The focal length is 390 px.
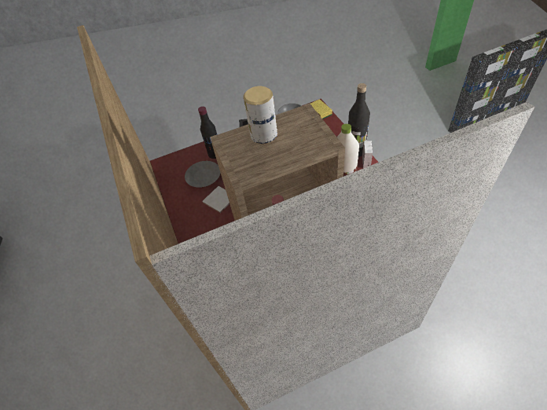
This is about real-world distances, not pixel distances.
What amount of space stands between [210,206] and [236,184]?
613 millimetres

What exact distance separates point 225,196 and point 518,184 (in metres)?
1.74

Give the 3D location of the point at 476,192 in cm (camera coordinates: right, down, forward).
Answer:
(51.9, -3.3, 99.8)

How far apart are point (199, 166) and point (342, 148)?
82.0 centimetres

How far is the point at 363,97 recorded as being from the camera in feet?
4.45

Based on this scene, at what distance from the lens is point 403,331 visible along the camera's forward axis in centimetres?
170.0

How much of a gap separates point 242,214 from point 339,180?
0.937 feet

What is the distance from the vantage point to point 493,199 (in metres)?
2.17

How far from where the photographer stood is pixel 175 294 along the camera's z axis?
759 mm

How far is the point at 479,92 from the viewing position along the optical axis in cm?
228.0

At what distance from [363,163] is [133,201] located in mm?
981

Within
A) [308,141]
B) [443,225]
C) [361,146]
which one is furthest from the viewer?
[361,146]

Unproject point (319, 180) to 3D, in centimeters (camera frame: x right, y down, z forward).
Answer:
(13.2, -7.1, 112.2)

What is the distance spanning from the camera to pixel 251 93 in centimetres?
86.7

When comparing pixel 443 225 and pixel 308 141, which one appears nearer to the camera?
pixel 308 141

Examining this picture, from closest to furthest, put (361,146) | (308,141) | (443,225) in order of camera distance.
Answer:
(308,141)
(443,225)
(361,146)

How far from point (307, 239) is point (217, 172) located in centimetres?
81.2

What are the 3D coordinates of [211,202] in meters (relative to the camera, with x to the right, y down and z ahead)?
(-0.235, -0.010, 1.462)

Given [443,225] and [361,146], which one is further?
[361,146]

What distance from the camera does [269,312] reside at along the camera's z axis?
1.00 m

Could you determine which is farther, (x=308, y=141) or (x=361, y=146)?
(x=361, y=146)

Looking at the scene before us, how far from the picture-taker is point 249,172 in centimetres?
88.7

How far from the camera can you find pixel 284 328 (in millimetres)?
1115
